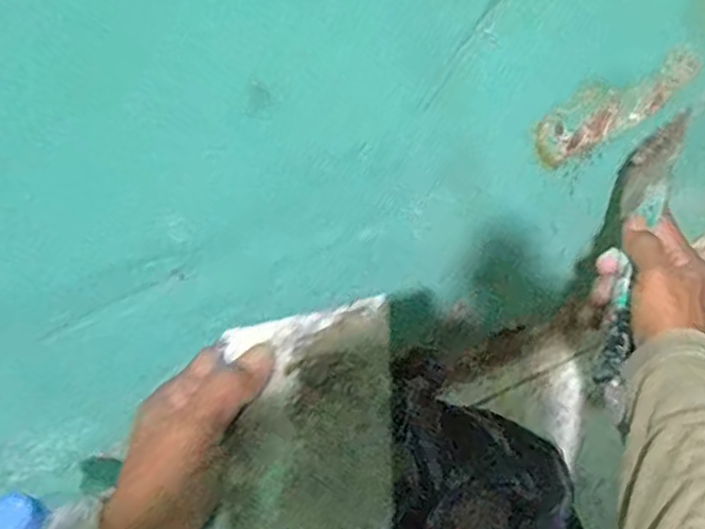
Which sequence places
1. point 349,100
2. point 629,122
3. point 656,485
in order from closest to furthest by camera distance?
point 656,485, point 349,100, point 629,122

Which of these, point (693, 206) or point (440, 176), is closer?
point (440, 176)

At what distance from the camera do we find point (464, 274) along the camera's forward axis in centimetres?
64.8

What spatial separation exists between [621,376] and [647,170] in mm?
172

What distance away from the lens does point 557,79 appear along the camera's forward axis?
51.1 centimetres

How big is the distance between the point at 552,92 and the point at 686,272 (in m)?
0.167

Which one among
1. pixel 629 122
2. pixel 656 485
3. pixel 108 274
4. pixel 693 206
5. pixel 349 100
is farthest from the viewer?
pixel 693 206

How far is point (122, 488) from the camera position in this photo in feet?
1.009

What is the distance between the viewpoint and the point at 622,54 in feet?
1.686

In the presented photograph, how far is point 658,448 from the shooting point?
0.390 m

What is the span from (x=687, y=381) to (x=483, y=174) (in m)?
0.231

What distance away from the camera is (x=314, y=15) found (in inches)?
16.10

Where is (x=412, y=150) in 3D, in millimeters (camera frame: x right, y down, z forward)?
(44, -79, 509)

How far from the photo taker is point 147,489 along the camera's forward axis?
1.004 feet

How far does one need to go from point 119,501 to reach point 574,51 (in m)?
0.403

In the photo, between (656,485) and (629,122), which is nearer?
(656,485)

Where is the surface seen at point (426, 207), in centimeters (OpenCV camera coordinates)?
(6.0, -4.3, 56.0)

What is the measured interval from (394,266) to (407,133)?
0.440 feet

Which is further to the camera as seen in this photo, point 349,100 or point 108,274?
point 108,274

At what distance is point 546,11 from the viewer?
18.21 inches

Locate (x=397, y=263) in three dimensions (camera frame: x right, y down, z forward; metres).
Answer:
(0.040, 0.001, 0.595)

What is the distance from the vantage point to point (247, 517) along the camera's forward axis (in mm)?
311

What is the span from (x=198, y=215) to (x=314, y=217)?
7.9cm
